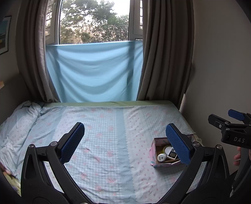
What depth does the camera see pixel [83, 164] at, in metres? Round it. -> Roughly 0.48 m.
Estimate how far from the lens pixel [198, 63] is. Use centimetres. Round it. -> Roughly 72 cm.
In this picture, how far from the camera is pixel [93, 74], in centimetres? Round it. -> Roughly 106 cm.
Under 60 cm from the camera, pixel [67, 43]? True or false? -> False.
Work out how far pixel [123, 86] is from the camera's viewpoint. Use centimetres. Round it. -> Roughly 119 cm.
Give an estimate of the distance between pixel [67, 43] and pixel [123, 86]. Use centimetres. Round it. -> Roughly 91 cm.
